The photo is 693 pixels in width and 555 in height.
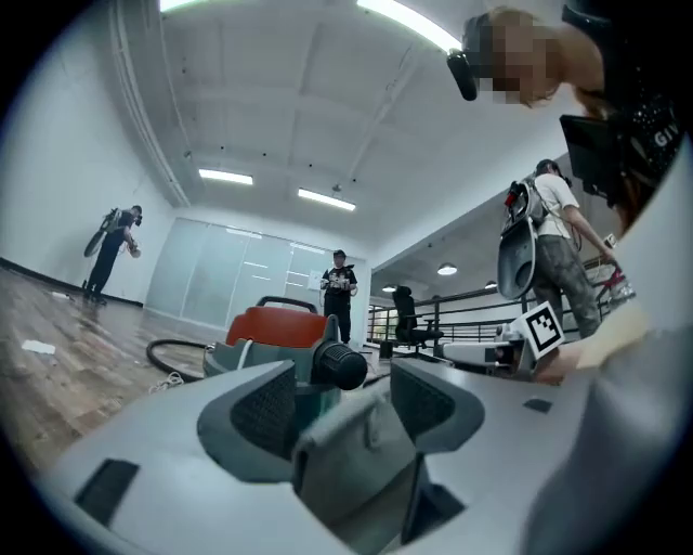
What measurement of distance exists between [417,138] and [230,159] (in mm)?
4249

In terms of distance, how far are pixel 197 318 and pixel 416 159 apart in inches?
233.13

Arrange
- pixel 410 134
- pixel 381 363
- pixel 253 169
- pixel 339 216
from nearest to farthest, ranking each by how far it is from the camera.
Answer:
pixel 381 363, pixel 410 134, pixel 253 169, pixel 339 216

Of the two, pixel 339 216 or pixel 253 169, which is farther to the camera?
pixel 339 216

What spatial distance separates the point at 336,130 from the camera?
2567 mm

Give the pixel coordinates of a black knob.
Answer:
(341, 366)

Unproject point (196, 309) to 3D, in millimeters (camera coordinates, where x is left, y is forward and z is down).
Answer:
(3375, 2891, 707)

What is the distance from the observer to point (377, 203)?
4.26 meters

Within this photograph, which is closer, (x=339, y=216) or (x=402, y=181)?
(x=402, y=181)

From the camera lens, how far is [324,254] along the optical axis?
14.289 ft

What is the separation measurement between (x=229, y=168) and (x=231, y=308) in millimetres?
3498

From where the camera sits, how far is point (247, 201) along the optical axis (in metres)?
3.86

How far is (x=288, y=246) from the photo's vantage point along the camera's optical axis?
4.05m

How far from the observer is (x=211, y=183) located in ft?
11.06

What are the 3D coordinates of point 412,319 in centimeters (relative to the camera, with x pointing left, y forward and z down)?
(-87.0, 205.2, 54.7)

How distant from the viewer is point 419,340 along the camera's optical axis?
201.2cm

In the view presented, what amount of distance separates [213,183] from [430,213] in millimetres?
5461

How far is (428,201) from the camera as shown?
9.595 ft
